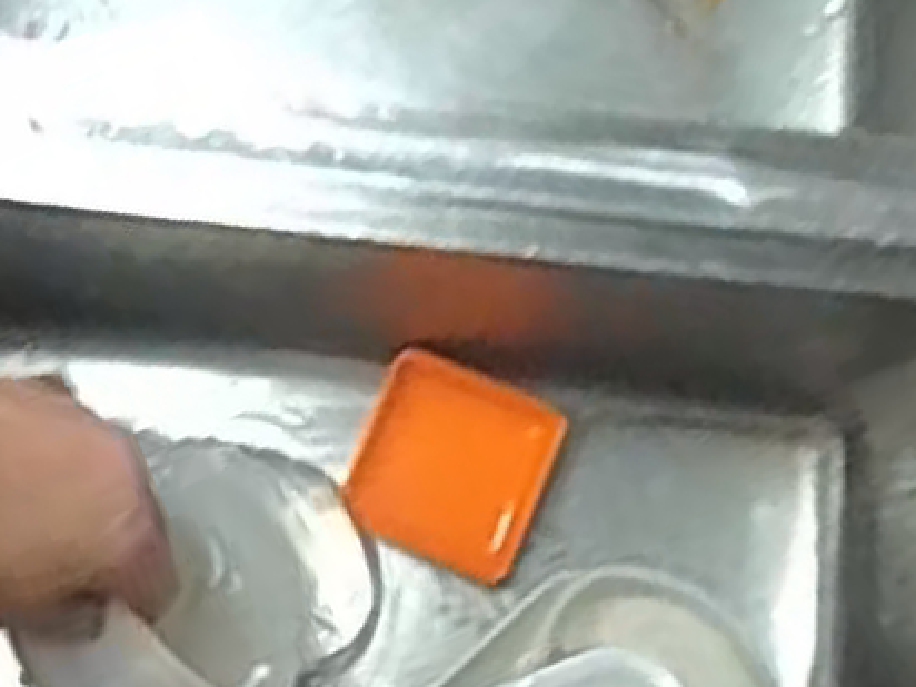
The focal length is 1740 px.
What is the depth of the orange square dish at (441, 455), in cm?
72.2
